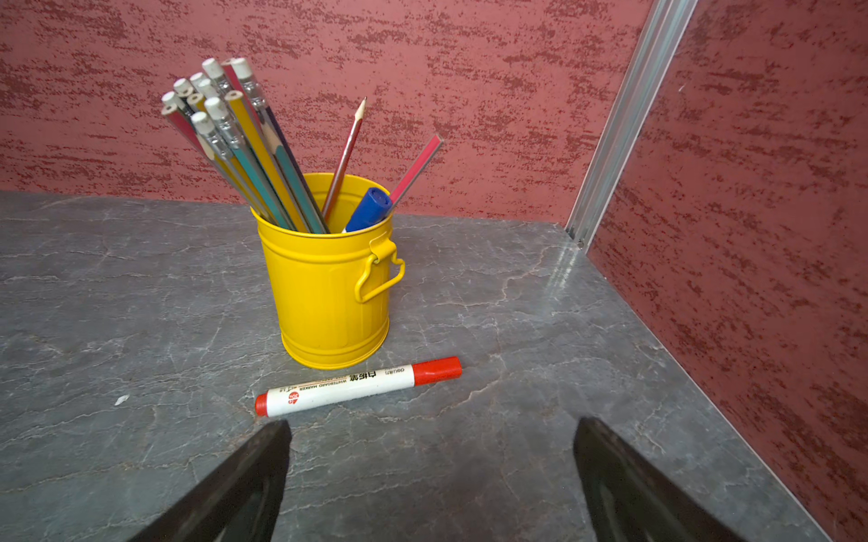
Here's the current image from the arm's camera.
### Where is the yellow cup at (330,272) left-right relative to the gripper fingers, and how far? (in metres) Roughly is fine. Just the number. Use signs: + is right.
-0.06

### how far in front of the tool tip is the red-and-white marker at (287,399), along the approach
(in metres) Roughly is fine. Just the number.
0.08

### How far across, left or right, is the red-and-white marker at (287,399) from the jaws? (in metres) Roughly is fine. Just the number. Use signs: + is right.
-0.10

